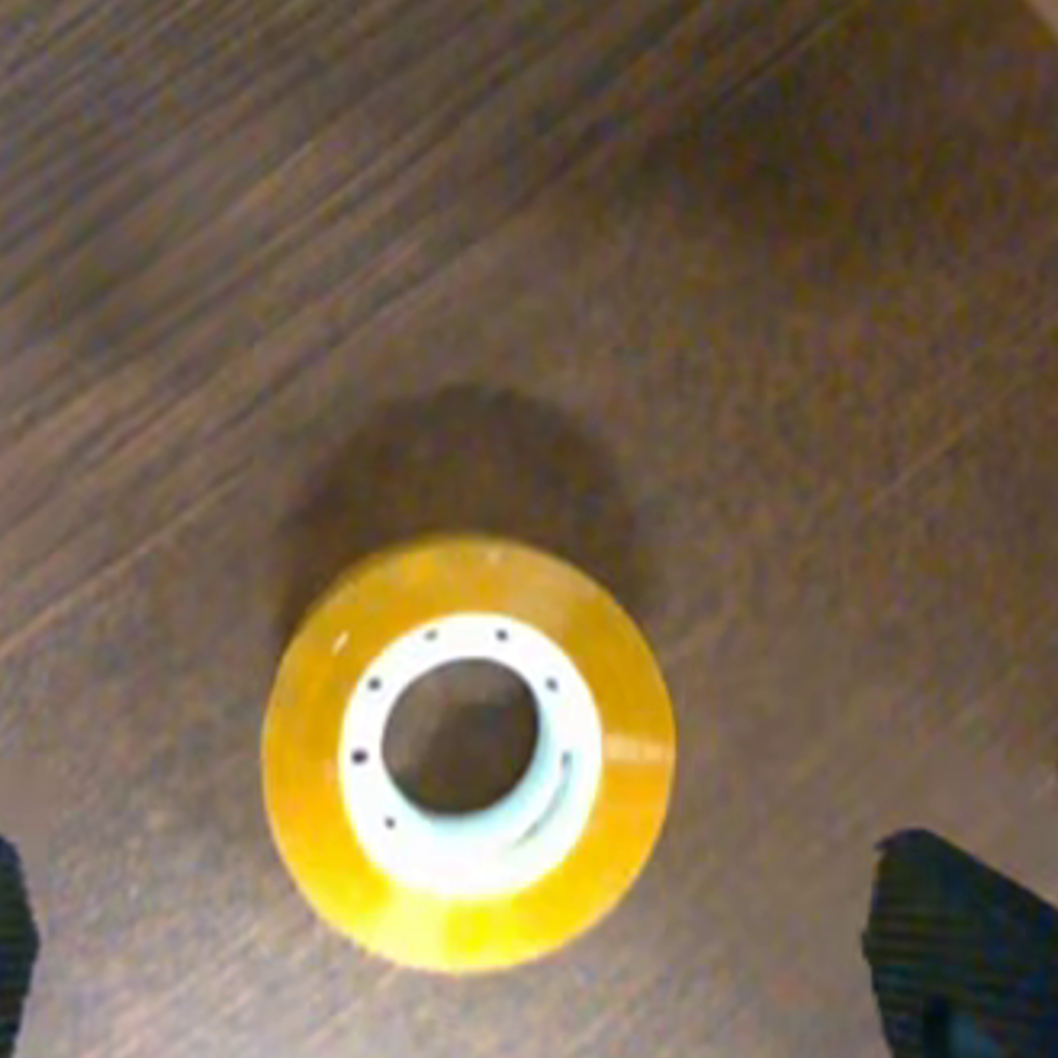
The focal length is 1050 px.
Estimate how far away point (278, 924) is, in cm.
15.5
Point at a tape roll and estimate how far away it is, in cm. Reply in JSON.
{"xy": [471, 889], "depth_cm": 13.8}
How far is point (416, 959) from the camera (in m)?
0.138
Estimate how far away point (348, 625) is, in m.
0.134
